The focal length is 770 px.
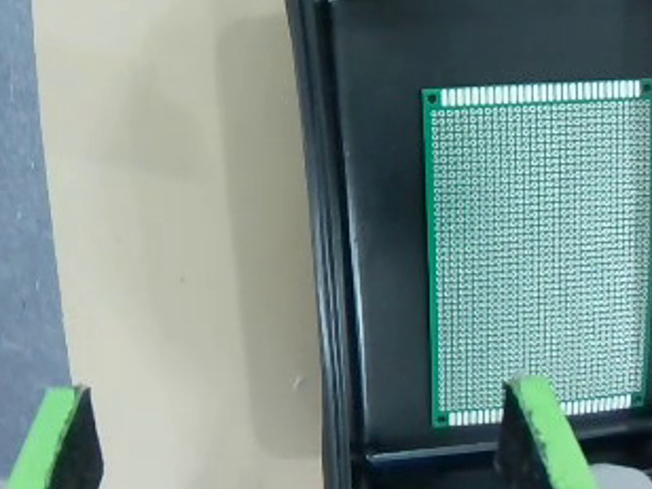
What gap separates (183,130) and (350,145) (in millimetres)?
55

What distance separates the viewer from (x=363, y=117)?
0.241 m

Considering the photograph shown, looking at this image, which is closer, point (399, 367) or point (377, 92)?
point (377, 92)

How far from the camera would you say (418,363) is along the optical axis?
0.863ft

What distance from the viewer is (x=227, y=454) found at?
27.6cm

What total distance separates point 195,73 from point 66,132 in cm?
4.9

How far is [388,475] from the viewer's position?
0.264 m

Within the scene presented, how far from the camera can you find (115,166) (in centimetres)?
24.9

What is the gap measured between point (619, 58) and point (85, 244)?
192 mm

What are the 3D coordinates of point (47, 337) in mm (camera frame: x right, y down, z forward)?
(-462, 162, 1212)

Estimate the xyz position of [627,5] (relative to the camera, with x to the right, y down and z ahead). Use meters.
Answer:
(0.100, -0.077, 0.229)

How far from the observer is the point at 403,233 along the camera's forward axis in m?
0.251

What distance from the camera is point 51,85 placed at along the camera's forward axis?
24.2cm

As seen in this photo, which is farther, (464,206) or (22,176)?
(22,176)

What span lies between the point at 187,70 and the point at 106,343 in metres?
0.102

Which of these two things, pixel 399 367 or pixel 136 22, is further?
pixel 399 367

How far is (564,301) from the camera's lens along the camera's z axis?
257 mm
